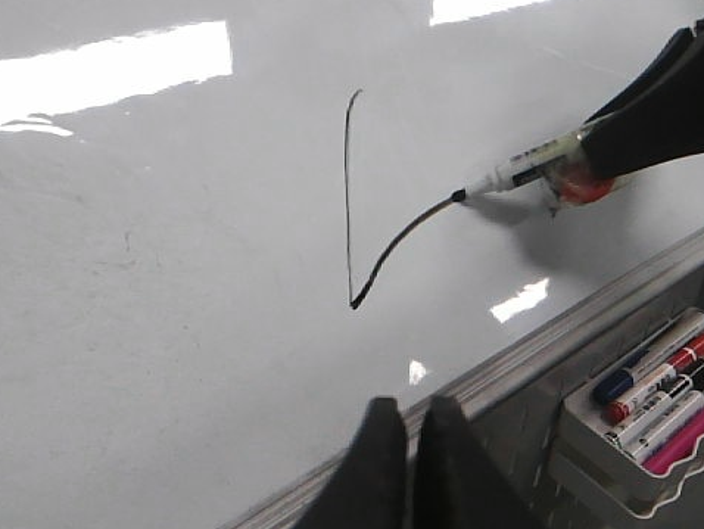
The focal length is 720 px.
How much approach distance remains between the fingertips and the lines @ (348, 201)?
20.5 cm
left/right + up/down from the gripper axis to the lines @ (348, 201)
Left by 2.6 cm / down by 2.2 cm
